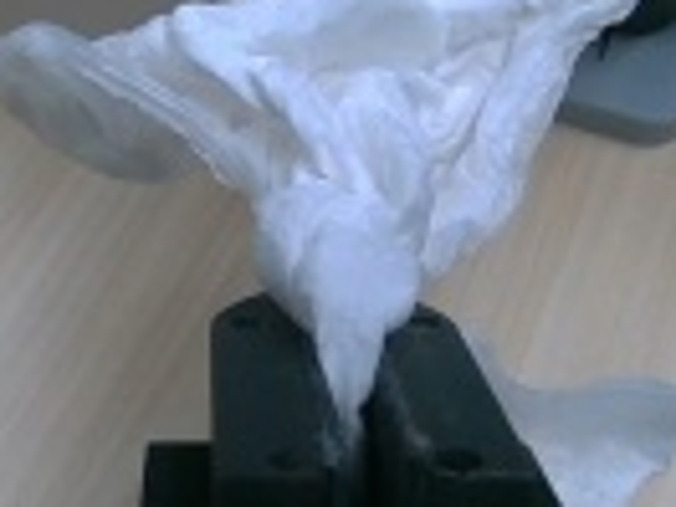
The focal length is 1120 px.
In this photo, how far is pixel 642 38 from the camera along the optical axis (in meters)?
0.31

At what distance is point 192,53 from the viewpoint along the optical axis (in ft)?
0.38

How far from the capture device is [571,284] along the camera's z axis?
28.2 cm

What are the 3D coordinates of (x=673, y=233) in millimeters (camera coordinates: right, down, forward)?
(84, -5, 291)

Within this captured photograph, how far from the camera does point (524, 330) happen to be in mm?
274

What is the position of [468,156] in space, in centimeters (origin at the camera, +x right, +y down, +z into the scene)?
(1.5, -1.1, 13.5)

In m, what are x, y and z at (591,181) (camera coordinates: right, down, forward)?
(0.065, -0.018, 0.300)

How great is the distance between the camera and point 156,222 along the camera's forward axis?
288 millimetres

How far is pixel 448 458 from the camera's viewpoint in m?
0.08

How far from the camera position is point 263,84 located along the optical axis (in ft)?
0.38

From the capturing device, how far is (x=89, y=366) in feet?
0.86

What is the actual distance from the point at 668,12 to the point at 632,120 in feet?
0.10

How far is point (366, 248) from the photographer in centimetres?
10.8
